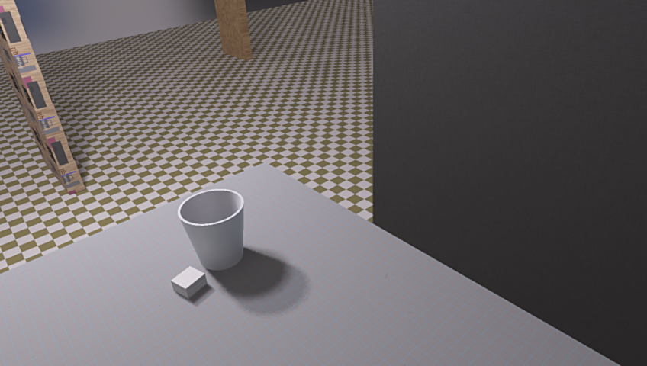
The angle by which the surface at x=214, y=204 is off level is 81°.
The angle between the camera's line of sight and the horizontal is 31°.
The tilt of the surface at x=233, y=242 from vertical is 9°.
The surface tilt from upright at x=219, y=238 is 9°.
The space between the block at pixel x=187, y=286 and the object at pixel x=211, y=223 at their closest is 1.7 cm.
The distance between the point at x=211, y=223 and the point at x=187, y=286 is 10.7 cm.
